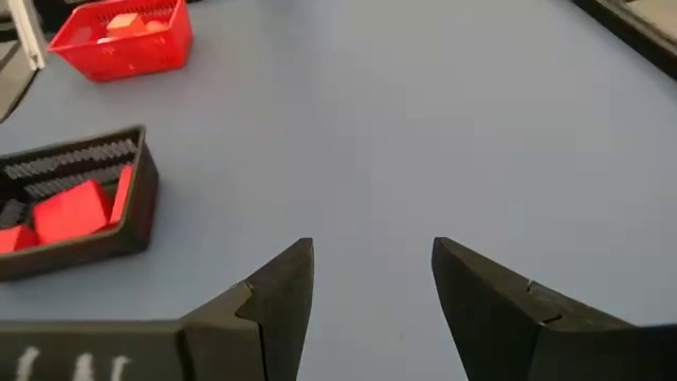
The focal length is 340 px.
Would lining up on the black tray @ (127, 228) mean heading right?

no

If the hand keeps moving straight where it points, how far until the fingertips are level with the black tray @ (127, 228)?

0.131 m

